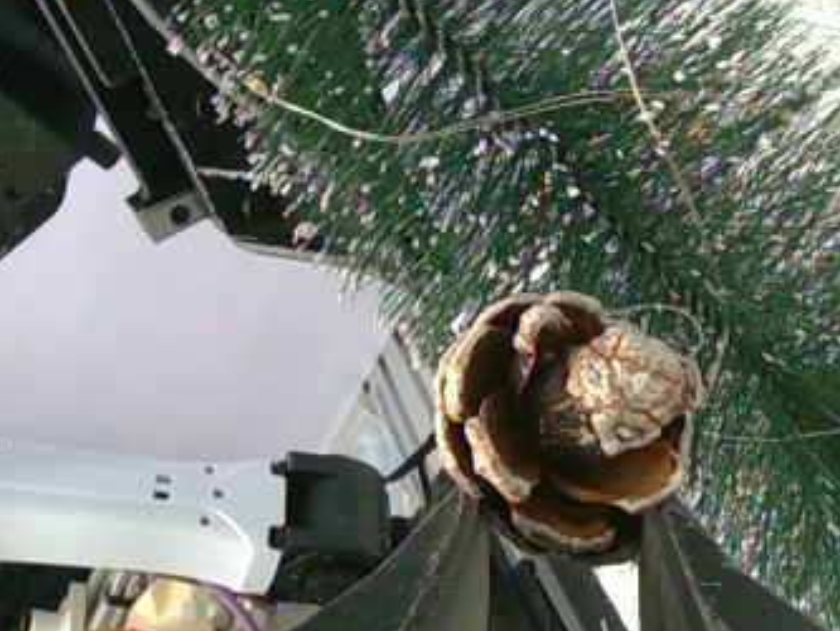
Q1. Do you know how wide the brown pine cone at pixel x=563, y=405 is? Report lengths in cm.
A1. approximately 3.4 centimetres

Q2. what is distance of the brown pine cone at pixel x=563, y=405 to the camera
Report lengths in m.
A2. approximately 0.128 metres

